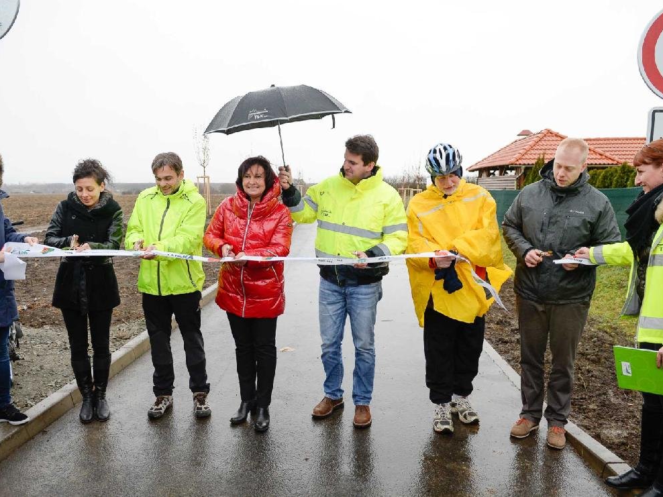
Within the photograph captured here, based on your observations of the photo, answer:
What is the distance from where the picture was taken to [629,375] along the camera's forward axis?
3.26 meters

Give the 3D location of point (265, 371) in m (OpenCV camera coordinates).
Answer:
(-0.55, 1.02, 4.37)

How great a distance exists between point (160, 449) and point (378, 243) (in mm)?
2291

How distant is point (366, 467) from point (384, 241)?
1.68 m

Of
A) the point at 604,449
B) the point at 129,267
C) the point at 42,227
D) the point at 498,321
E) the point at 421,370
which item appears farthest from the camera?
the point at 42,227

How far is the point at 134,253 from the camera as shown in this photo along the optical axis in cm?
413

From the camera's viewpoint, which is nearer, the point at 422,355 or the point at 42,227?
the point at 422,355

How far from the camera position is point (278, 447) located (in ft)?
13.3

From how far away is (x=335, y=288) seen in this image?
173 inches

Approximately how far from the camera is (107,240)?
174 inches

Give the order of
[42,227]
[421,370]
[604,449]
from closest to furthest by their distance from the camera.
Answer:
[604,449] → [421,370] → [42,227]

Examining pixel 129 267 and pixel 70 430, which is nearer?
pixel 70 430

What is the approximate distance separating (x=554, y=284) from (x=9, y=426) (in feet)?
14.1

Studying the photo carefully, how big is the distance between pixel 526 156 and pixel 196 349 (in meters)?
24.9

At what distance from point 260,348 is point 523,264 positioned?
2.22 meters

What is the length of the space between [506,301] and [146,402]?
694 cm

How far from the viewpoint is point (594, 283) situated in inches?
160

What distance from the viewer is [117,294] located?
4.51 m

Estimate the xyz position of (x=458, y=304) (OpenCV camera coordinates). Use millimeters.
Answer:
(994, 440, 4141)

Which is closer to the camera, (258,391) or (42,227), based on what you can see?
(258,391)

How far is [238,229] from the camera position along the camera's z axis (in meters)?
4.32

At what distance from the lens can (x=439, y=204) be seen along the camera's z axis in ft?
13.8

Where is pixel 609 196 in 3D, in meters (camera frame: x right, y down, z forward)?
(6.34, -1.19, 12.08)
